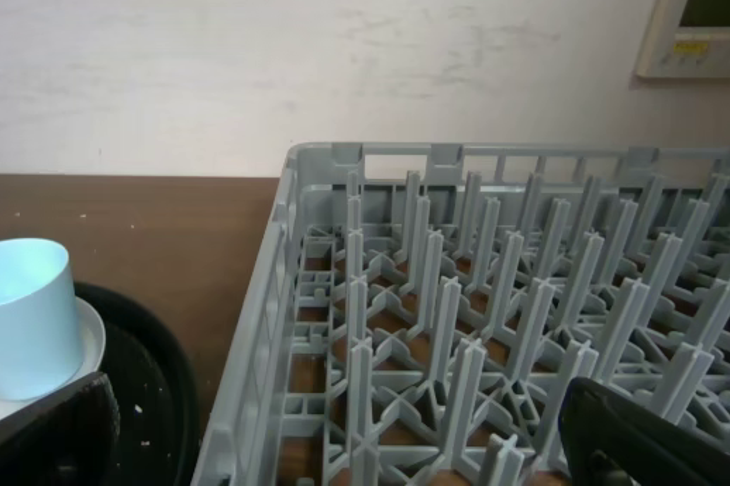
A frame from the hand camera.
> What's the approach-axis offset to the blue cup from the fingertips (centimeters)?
Approx. 14.1 cm.
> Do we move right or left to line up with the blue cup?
I'm going with left.
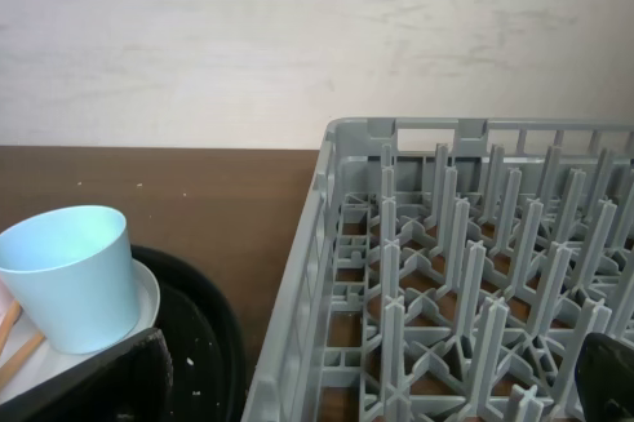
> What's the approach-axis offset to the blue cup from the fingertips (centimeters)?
Approx. 18.0 cm.
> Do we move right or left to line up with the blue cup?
I'm going with left.
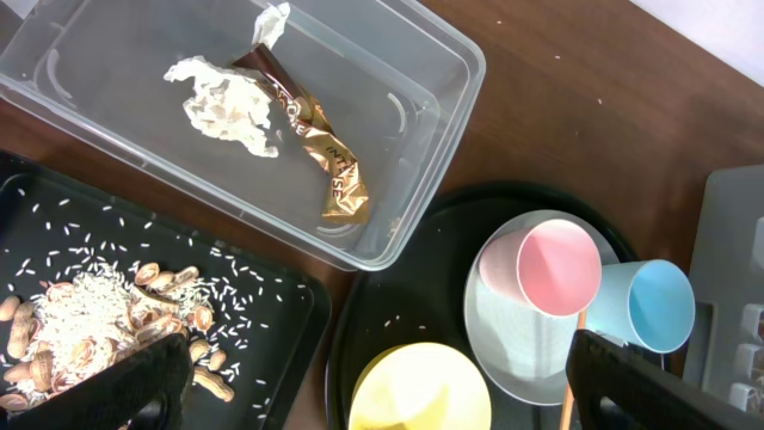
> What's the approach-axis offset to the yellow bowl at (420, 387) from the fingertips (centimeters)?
Approx. 17.6 cm.
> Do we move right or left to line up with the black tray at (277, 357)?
I'm going with left.
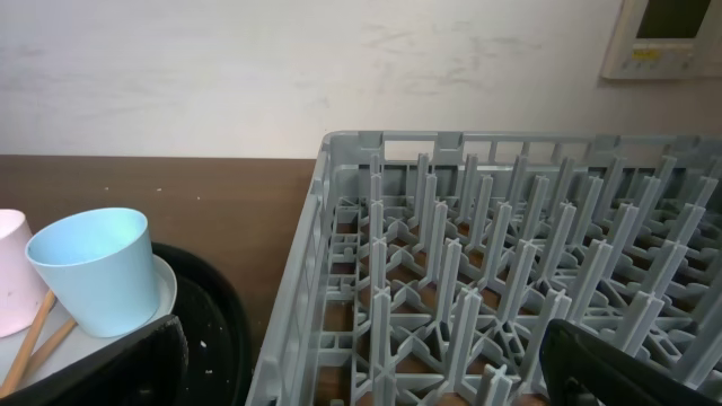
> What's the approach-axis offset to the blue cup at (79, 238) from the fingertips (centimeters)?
Approx. 18.1 cm.
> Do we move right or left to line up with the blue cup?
I'm going with left.
